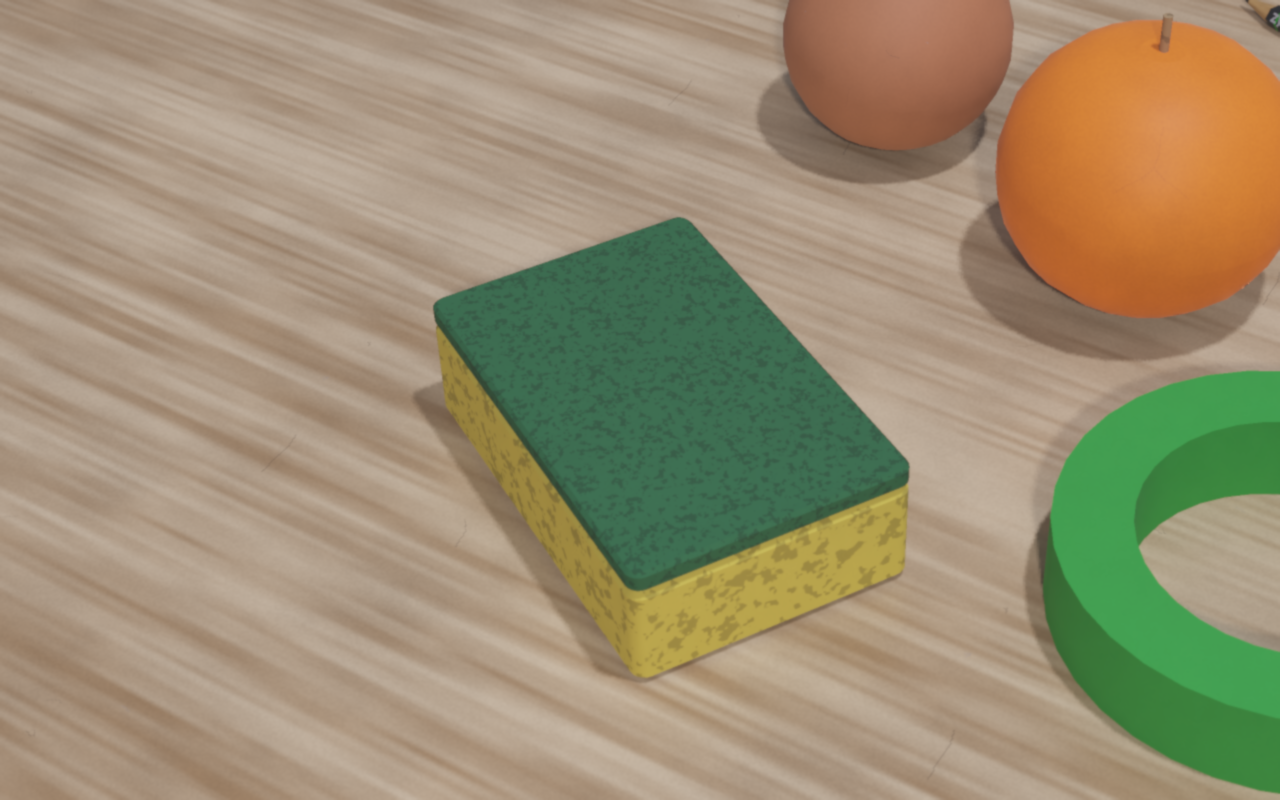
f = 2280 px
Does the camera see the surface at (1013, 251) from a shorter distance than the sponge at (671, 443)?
nope
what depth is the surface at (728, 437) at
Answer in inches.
The depth is 21.0 inches.
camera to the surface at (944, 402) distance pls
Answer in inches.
Depth: 23.3 inches.
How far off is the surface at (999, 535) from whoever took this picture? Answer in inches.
It's 21.8 inches away.
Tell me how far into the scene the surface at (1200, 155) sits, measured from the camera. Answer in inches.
The surface at (1200, 155) sits about 22.2 inches away.
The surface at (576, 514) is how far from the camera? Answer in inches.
It's roughly 20.5 inches from the lens.
